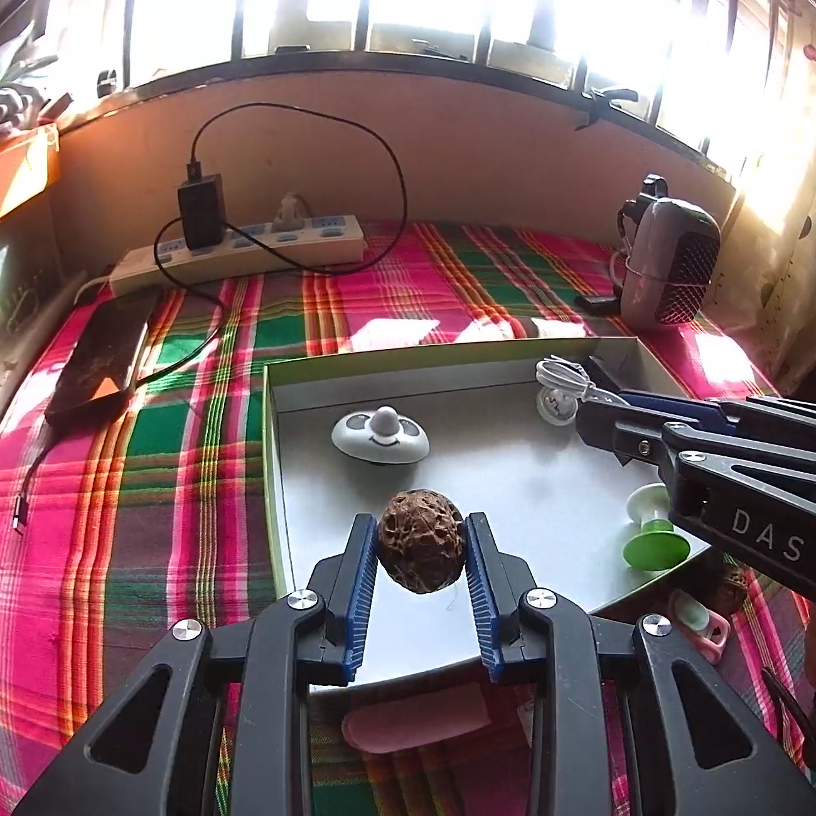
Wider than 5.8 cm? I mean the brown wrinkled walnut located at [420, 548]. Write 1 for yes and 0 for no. 0
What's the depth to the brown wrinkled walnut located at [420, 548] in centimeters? The camera is 10.2 cm from the brown wrinkled walnut located at [420, 548].
